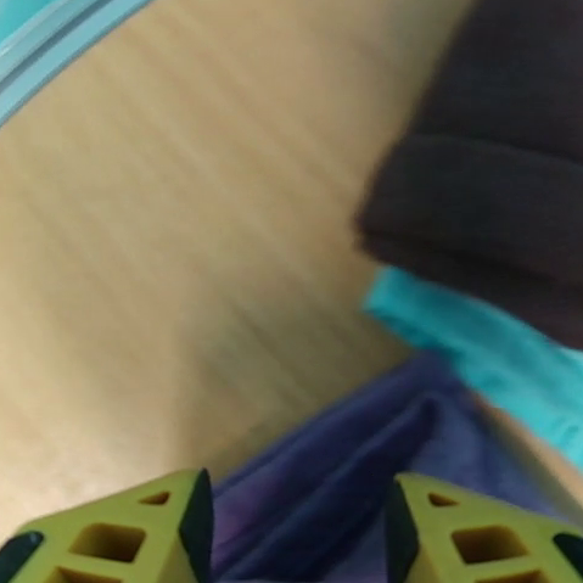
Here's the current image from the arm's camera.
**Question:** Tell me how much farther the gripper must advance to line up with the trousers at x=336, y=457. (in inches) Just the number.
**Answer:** 0.9

